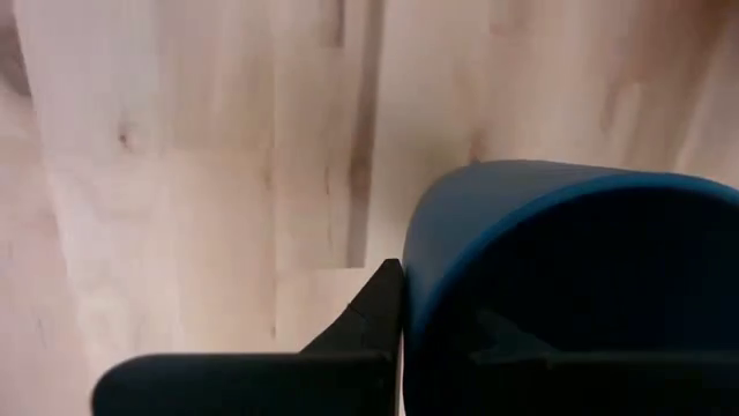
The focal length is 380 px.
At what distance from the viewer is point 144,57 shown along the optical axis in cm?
14.2

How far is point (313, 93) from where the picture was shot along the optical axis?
0.158m

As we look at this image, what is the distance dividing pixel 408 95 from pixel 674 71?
5.59 inches

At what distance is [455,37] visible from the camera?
16.3 centimetres

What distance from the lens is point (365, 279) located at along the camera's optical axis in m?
0.192

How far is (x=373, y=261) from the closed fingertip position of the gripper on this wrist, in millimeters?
81

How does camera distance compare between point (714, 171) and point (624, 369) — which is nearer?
point (624, 369)

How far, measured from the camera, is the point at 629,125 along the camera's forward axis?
0.194 metres

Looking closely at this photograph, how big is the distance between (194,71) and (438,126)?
106mm

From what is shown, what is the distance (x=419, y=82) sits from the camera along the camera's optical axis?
0.544 ft

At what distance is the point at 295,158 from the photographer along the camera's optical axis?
0.544 ft

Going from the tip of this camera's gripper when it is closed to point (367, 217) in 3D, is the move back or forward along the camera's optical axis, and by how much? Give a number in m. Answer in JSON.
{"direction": "forward", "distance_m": 0.072}

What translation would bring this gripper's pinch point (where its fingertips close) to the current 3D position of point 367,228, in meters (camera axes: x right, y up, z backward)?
(-0.013, 0.011, -0.074)

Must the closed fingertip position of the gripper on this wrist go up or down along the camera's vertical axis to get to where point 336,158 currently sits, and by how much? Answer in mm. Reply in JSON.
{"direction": "up", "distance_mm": 43}

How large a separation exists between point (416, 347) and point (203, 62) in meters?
0.135

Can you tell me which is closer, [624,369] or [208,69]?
[624,369]

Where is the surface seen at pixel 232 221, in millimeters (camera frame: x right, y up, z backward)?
(-63, -4, -169)

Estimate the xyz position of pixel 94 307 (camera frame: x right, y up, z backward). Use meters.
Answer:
(-0.127, -0.044, -0.169)

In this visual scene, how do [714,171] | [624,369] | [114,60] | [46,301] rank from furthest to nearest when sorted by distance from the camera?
[714,171], [46,301], [114,60], [624,369]

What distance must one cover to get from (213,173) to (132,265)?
0.184ft

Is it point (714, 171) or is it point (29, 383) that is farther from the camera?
point (714, 171)

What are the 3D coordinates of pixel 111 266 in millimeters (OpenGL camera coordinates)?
(-116, -24, -164)

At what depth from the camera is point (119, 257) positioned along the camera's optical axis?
164 millimetres

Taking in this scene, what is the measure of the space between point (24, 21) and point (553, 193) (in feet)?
0.590

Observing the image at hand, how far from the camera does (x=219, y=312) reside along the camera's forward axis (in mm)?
182

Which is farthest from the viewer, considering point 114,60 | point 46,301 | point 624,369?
point 46,301
